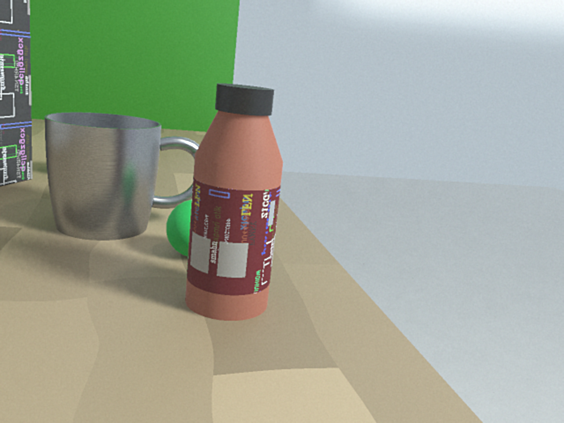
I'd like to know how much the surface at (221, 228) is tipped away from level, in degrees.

Approx. 90 deg

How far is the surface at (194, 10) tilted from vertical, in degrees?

Approx. 0 deg

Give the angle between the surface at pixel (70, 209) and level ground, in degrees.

Approx. 82 deg

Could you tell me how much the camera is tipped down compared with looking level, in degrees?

Approx. 16 deg

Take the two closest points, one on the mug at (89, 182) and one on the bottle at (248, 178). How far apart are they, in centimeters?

Approx. 9 cm

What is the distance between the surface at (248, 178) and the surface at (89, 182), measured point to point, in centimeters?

Approx. 15 cm

